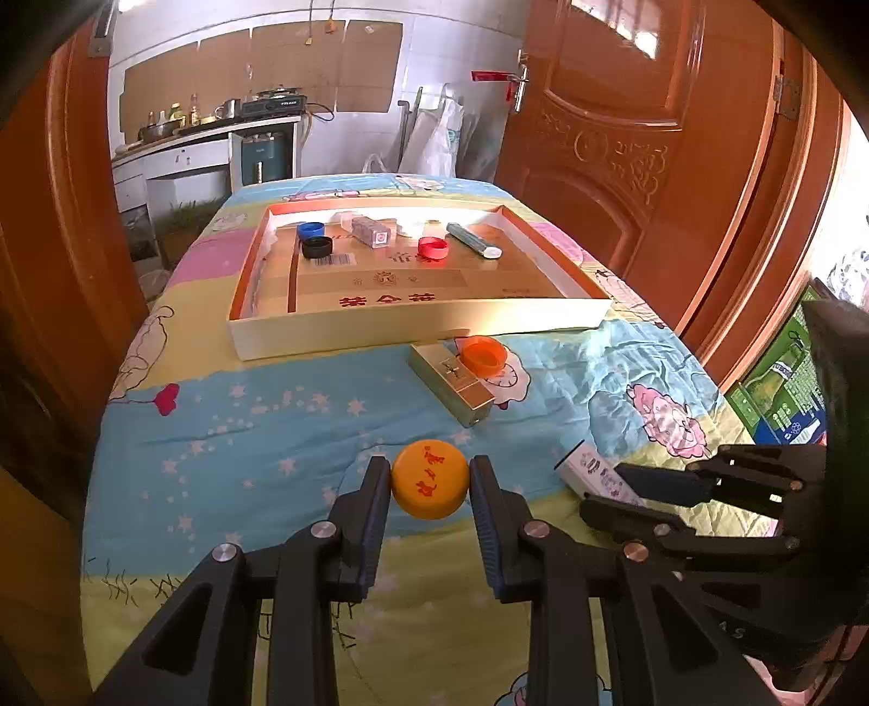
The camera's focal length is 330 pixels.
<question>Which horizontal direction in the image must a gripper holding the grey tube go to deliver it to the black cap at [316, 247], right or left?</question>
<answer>left</answer>
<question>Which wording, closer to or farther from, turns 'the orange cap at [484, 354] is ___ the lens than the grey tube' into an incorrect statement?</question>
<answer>farther from</answer>
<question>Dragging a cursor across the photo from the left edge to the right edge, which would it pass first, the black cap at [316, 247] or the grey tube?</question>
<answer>the black cap</answer>
